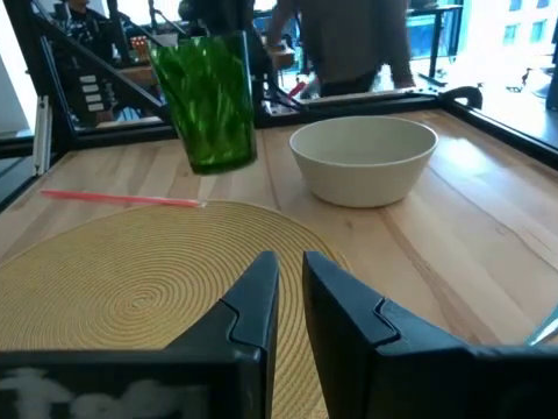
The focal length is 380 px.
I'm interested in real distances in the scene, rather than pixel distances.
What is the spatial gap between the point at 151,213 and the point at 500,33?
4556mm

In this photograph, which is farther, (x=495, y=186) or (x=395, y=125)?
(x=395, y=125)

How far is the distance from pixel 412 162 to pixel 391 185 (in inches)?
1.30

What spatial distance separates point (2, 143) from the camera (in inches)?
28.13

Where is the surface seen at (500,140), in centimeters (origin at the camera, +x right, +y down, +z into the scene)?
(32.7, -10.3, 57.2)

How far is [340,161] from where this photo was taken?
0.519m

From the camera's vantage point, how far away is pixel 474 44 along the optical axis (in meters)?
3.986

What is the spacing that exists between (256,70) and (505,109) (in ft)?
10.775

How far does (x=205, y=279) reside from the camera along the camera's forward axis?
0.341 metres

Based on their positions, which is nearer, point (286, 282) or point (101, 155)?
point (286, 282)

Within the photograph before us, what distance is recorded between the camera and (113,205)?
487mm

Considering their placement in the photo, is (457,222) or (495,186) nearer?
(457,222)

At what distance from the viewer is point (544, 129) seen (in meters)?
2.822

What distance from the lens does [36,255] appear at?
393 millimetres

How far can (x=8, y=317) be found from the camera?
31.2 cm

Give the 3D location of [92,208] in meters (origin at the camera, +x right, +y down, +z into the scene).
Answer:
(-0.244, -0.001, 0.483)

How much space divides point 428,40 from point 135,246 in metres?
4.276

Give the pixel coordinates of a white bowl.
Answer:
(363,157)
